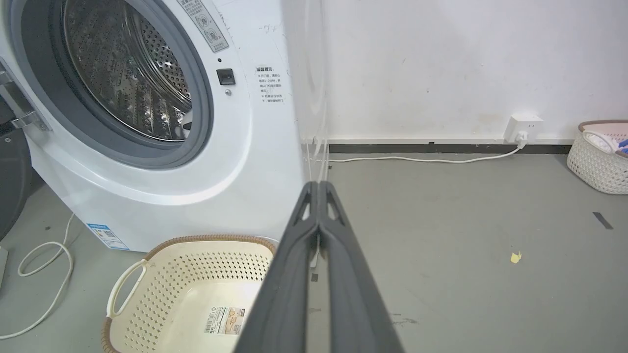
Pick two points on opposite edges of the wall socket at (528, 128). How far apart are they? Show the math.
Physical span ≈ 11.4 cm
Edge pixels: (506, 127), (541, 129)
Span in the image = √((541 − 506)² + (129 − 127)²) = 35 px
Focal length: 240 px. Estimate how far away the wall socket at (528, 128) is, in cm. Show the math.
Depth = focal length × physical span ÷ span in the image = 240 × 11.4 ÷ 35 = 78.2 cm
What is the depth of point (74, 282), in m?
0.629
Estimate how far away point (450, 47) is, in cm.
71.2
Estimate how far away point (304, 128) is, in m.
0.399
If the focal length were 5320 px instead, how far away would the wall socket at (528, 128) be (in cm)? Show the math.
Depth = focal length × physical span ÷ span in the image = 5320 × 11.4 ÷ 35 = 1732.8 cm
